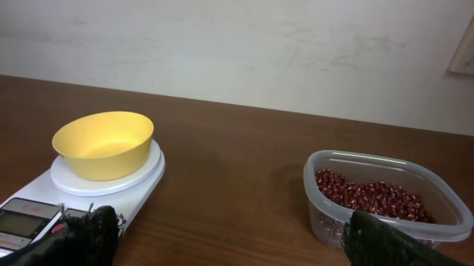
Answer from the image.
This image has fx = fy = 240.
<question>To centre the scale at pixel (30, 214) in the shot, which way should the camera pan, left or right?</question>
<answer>left</answer>
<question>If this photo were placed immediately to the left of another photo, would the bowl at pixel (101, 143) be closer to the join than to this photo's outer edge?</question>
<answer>no</answer>
